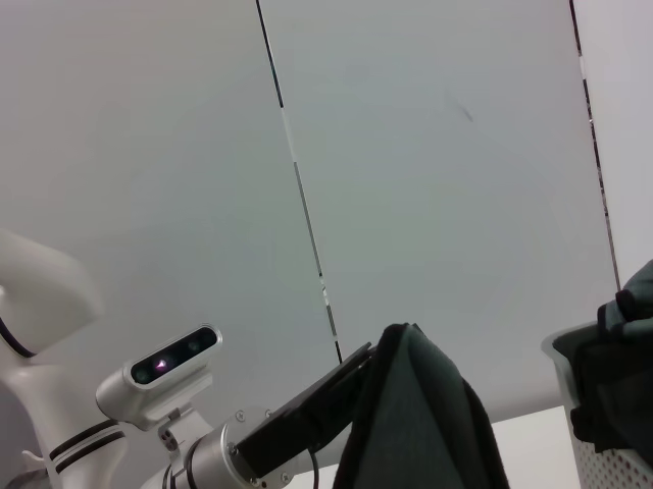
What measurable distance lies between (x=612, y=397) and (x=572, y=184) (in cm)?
45.6

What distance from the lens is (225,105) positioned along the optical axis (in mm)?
767

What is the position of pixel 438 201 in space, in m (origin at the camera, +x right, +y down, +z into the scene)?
(0.137, -0.059, 0.809)

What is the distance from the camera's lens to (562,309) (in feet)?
2.746

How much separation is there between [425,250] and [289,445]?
43.6cm

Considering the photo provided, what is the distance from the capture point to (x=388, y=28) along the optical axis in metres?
0.778

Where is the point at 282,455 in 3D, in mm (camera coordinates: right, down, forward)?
(-35, 145, 428)

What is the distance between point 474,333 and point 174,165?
0.449 m

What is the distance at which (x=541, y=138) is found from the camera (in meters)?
0.810

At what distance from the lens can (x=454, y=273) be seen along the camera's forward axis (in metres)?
0.821

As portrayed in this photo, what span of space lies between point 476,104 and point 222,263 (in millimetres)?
385

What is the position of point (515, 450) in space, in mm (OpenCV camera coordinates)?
(216, 243, 740)

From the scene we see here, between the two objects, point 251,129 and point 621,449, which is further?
point 251,129

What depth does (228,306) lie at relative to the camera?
79.7 cm

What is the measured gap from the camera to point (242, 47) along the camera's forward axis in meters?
0.762

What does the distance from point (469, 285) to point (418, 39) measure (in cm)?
32.6

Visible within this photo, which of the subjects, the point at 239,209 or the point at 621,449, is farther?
the point at 239,209

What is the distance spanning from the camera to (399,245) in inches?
31.92

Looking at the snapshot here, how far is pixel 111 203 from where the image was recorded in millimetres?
764

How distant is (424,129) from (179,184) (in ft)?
1.049
